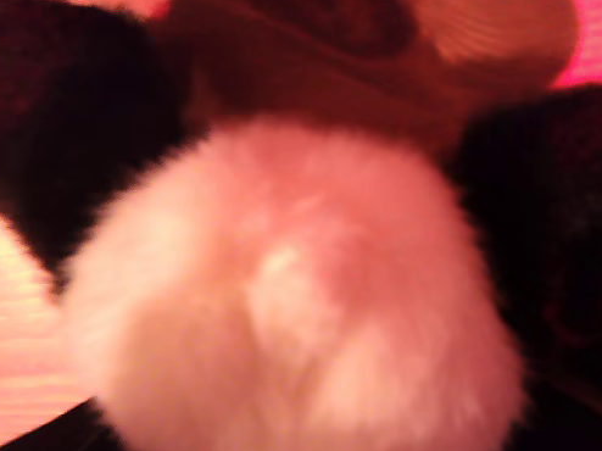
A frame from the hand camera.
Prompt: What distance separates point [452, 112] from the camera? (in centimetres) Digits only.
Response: 12.9

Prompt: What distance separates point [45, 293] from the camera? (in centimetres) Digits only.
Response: 18.4

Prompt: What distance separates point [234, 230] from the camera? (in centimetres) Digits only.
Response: 8.3

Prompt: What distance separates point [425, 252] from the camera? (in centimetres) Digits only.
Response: 8.7

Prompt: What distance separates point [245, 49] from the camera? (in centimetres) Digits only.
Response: 14.3

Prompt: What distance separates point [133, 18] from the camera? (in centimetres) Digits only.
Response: 15.2

